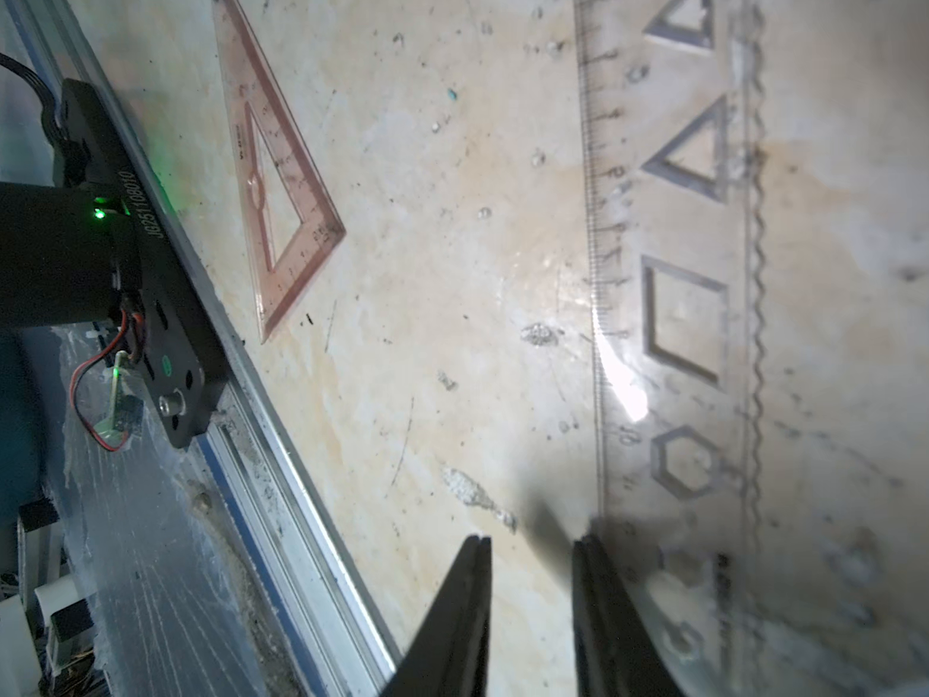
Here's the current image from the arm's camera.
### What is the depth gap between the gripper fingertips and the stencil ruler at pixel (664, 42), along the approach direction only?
2.3cm along the approach axis.

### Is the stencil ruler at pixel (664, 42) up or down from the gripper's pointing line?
The gripper should go up.

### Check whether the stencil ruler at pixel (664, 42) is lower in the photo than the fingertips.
No.

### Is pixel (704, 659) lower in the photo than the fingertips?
Yes.

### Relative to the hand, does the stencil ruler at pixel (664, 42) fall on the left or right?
Right for the stencil ruler at pixel (664, 42).

